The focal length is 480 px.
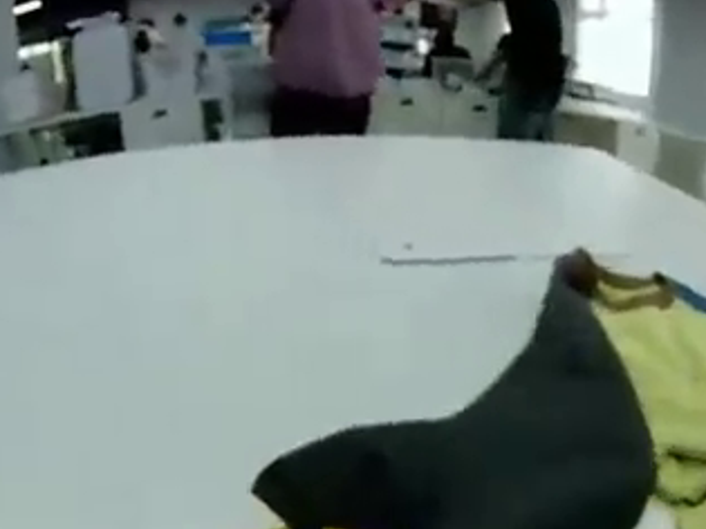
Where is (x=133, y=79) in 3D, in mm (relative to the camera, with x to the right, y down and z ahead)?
(-1024, -930, 2011)

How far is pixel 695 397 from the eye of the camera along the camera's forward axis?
0.850 ft

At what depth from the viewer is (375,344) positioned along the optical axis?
0.313 metres

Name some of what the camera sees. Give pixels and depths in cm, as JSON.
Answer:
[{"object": "white table", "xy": [16, 386], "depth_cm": 25.3}]

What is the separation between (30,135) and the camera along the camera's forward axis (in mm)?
2383

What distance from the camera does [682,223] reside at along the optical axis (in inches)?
24.66

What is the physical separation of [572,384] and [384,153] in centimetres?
64.6

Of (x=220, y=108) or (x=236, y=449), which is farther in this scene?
(x=220, y=108)

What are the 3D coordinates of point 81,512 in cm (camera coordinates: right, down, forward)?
(-12.8, 11.5, 17.7)

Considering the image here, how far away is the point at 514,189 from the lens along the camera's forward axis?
66.9 centimetres

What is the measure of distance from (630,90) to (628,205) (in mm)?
4678

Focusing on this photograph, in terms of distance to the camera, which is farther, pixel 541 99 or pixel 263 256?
pixel 541 99

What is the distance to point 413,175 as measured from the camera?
2.303 ft

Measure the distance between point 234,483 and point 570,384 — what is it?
7.51 inches

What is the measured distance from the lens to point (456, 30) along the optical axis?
493.9 cm

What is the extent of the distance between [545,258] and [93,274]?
1.442 feet

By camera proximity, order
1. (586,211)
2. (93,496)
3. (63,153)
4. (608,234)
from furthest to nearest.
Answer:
(63,153)
(586,211)
(608,234)
(93,496)

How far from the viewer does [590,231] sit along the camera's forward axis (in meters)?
0.538
